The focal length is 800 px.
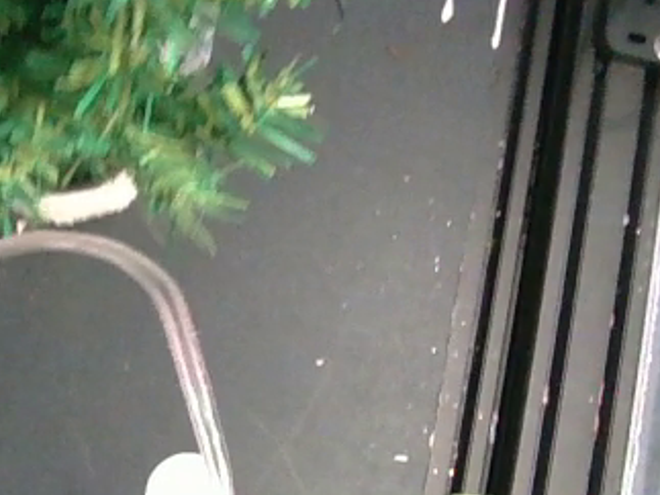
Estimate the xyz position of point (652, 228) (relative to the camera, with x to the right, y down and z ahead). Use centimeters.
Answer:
(17.0, -0.9, 45.8)

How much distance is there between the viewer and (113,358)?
1.243 ft

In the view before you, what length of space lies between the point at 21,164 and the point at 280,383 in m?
0.226

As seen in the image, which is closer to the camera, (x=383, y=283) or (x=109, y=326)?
(x=109, y=326)

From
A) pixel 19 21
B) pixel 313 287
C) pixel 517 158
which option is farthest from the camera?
pixel 517 158

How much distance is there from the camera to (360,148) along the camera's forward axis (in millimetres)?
431

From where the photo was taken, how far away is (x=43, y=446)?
363mm

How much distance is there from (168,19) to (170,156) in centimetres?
4.8

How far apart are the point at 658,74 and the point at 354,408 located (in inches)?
9.92

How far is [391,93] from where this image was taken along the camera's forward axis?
441 mm

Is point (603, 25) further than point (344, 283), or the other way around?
point (603, 25)

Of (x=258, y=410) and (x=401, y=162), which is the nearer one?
(x=258, y=410)

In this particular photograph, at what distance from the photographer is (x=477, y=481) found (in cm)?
41.6

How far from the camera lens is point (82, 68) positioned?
18.7cm

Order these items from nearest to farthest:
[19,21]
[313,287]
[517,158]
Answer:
1. [19,21]
2. [313,287]
3. [517,158]

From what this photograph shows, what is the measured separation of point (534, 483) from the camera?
1.386ft

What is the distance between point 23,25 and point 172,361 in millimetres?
220

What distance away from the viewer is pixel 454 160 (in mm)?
442

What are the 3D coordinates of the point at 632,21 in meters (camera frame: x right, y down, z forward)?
(0.160, -0.120, 0.470)

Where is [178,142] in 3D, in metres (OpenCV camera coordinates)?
(-0.044, -0.030, 0.233)

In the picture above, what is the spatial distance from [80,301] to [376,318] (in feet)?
0.489

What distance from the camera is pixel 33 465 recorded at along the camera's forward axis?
360mm

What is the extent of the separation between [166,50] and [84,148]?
32 mm
